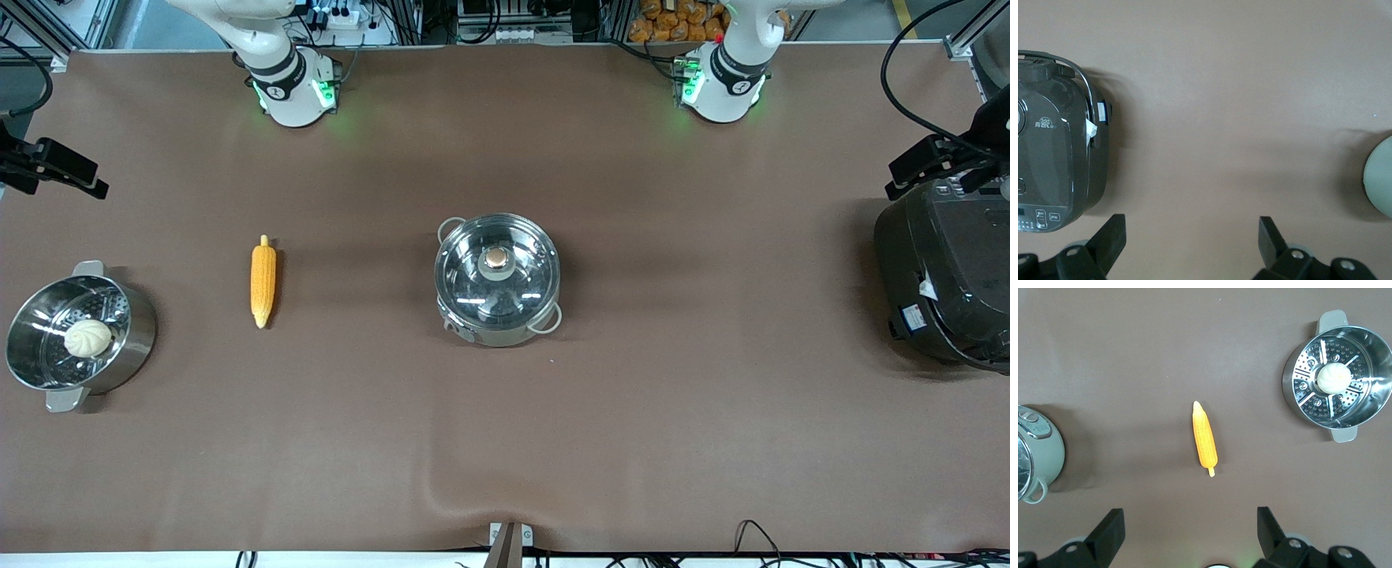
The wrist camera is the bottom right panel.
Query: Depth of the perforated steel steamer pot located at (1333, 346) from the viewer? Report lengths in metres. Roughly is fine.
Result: 0.57 m
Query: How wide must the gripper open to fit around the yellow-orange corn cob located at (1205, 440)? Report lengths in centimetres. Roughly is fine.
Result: 5 cm
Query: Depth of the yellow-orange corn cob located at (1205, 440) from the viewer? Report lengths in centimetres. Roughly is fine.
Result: 58 cm
